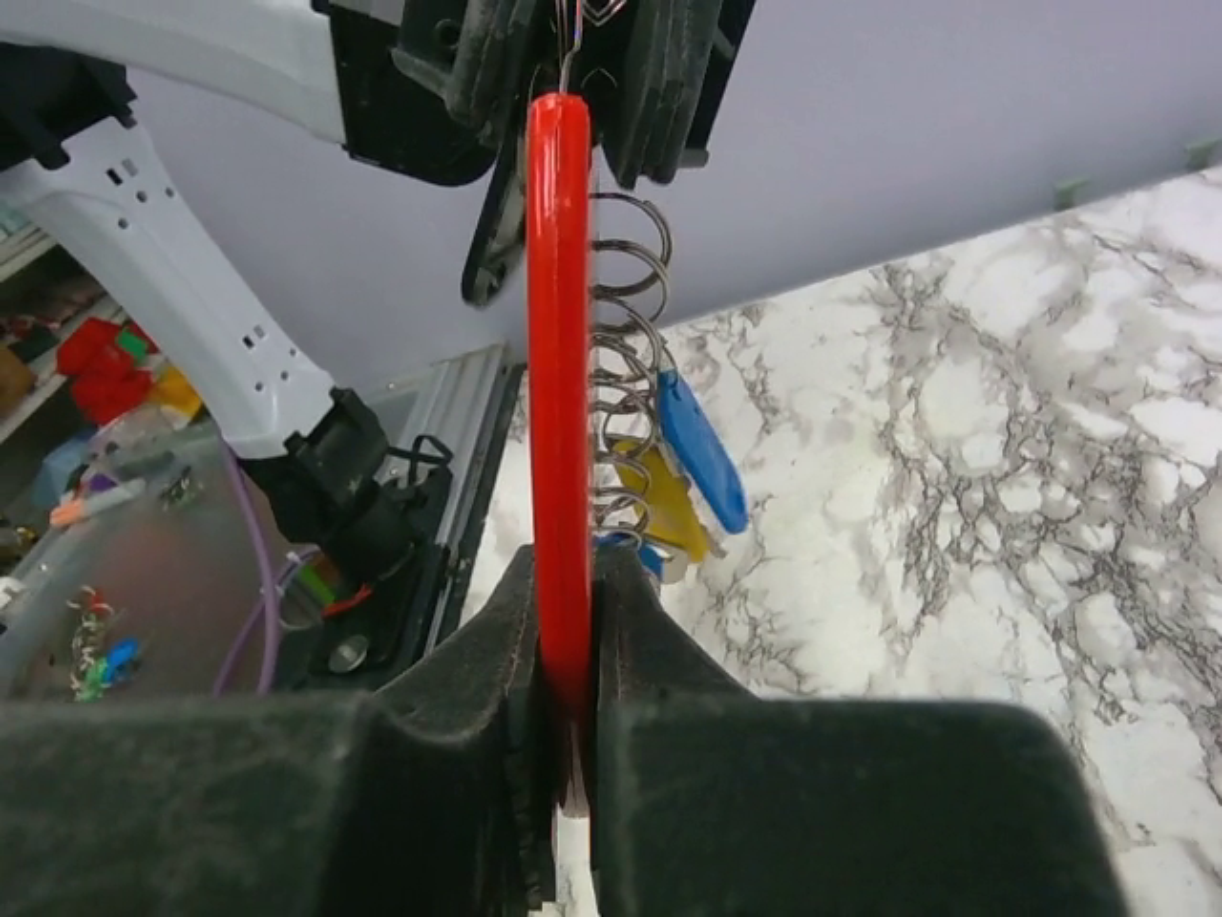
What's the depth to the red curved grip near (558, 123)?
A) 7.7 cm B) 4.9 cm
A

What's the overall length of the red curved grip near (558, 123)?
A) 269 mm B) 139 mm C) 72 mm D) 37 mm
C

